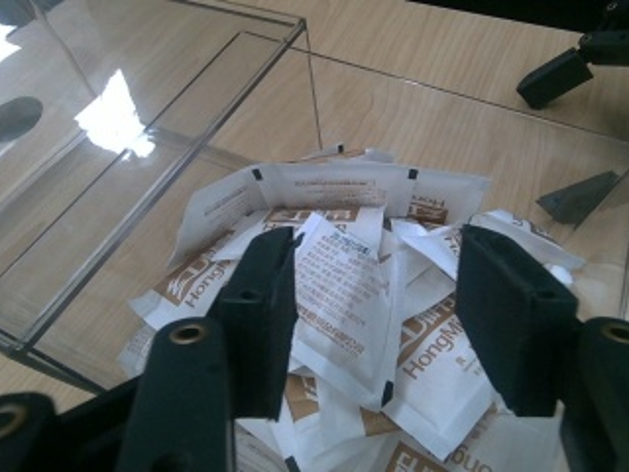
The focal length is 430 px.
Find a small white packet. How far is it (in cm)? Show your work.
Position in the image: (435, 412)
Edge pixels: (405, 322), (457, 443)
Span in the image = sqrt((457 - 405)**2 + (443 - 322)**2) = 132 px
Physical span ~ 4.3 cm
Distance = focal length * physical span / span in the image = 430 * 4.3 / 132 = 14.0 cm
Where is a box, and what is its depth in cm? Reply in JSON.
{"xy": [56, 193], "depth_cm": 27.9}
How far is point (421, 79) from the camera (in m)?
0.32
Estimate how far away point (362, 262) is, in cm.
15.8
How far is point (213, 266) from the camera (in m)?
0.18
